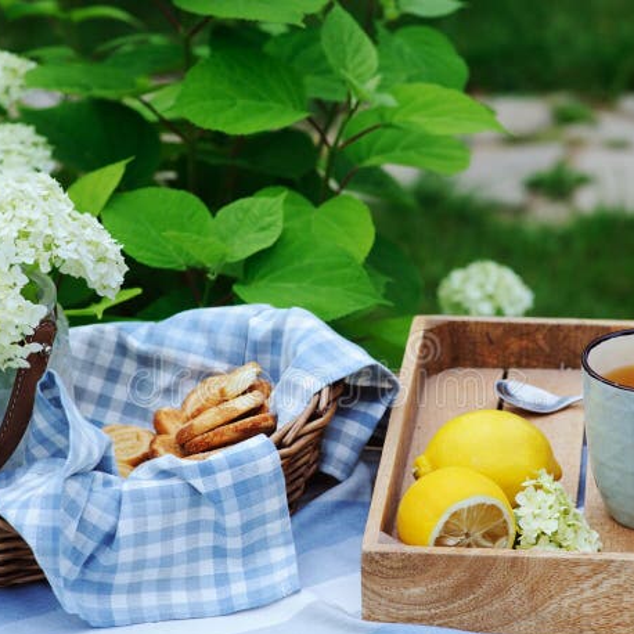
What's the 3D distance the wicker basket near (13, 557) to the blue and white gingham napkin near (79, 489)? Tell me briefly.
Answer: It comes to 6.1 centimetres.
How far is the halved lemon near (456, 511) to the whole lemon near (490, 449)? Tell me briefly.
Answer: Roughly 7.9 centimetres in a straight line.
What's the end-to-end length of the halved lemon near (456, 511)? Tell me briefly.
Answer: Roughly 6.5 centimetres.
